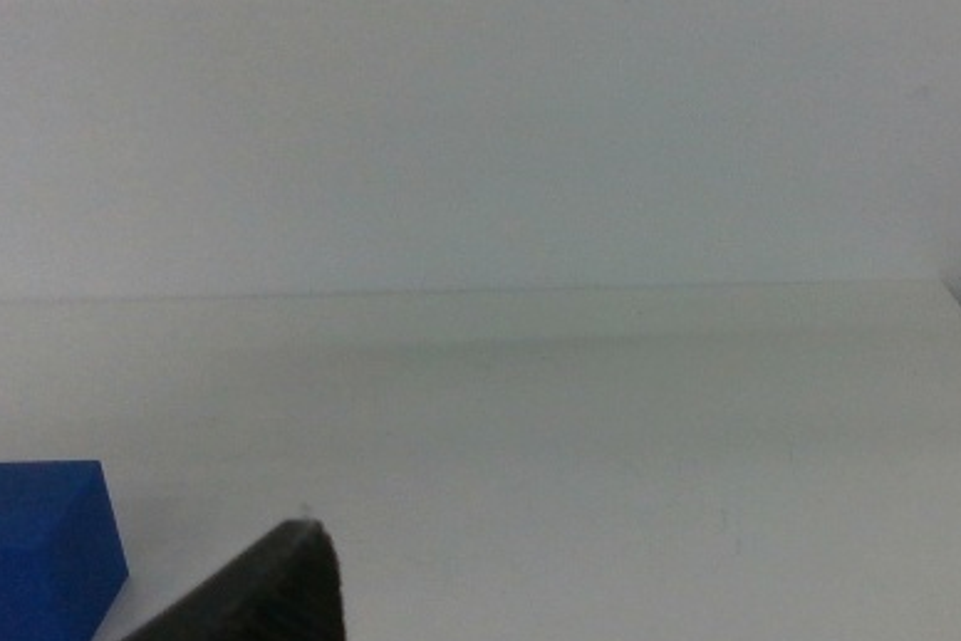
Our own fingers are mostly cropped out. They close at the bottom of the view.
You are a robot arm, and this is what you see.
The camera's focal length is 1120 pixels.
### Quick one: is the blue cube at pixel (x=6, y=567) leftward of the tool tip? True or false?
true

